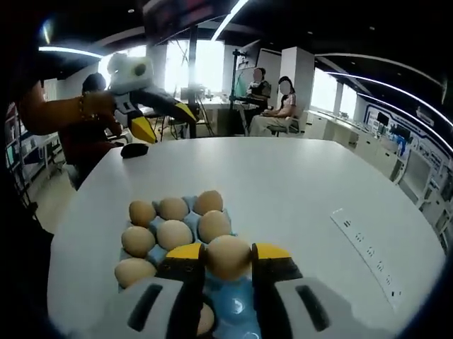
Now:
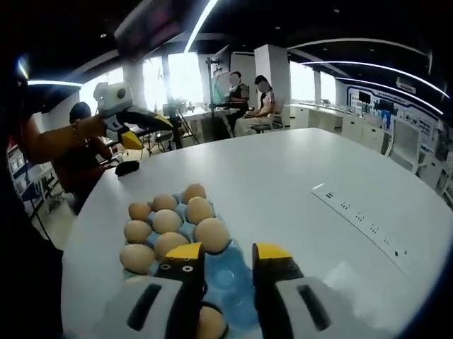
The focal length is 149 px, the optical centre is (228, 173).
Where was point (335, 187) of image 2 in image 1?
[350, 213]
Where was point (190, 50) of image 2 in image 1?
[217, 39]
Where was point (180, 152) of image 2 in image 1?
[192, 143]
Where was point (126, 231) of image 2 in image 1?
[123, 234]
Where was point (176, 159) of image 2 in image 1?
[188, 149]
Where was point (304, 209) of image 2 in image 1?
[319, 234]
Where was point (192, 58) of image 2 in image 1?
[218, 47]
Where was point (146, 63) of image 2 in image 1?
[173, 44]
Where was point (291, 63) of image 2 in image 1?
[316, 70]
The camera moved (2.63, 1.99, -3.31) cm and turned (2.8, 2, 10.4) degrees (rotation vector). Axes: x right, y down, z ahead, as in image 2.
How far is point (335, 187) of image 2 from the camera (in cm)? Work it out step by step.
Same point in image 1: (350, 213)
Lens distortion: too large to triangulate
Depth by eye ≈ 27.9 cm
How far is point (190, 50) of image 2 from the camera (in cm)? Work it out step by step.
Same point in image 1: (217, 39)
Lens distortion: too large to triangulate
Depth by eye ≈ 310.4 cm
